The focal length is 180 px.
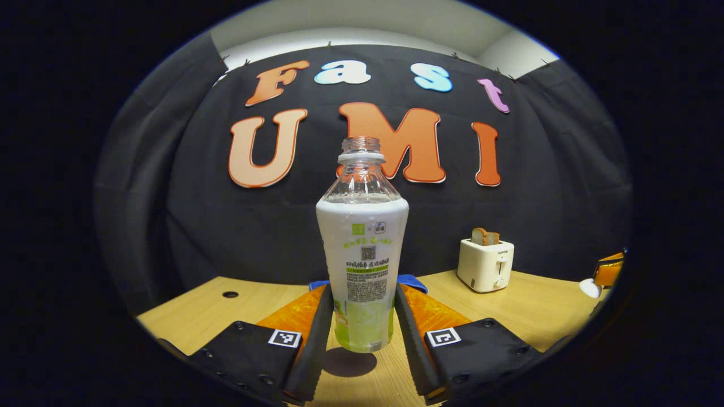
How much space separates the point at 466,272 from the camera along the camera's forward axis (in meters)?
0.503

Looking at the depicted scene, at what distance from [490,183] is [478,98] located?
510mm

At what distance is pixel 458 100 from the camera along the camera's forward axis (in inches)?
22.60

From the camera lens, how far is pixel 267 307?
370 millimetres

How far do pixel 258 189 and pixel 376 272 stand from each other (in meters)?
0.528

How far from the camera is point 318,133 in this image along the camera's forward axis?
52.4 cm

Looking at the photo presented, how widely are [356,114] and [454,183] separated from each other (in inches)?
16.96

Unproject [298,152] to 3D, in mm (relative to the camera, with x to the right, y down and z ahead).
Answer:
(-195, -190, 515)

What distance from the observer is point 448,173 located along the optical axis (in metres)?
0.568

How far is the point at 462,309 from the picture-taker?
317 millimetres

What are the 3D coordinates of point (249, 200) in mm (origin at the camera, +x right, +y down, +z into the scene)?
(-352, -23, 494)

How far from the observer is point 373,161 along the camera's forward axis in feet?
0.338

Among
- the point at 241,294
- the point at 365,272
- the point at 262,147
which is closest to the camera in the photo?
the point at 365,272

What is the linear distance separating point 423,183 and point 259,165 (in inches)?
21.31

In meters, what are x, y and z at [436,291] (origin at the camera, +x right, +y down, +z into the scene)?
(0.227, 0.289, 0.455)

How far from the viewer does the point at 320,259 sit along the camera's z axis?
1.782 ft

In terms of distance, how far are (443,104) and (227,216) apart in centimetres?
93.8

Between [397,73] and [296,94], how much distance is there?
0.451m

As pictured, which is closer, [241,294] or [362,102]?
[241,294]

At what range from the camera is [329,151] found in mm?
523

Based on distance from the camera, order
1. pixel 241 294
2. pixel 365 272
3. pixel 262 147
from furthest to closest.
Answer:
pixel 262 147 > pixel 241 294 > pixel 365 272

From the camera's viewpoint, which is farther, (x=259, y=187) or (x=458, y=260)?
(x=458, y=260)
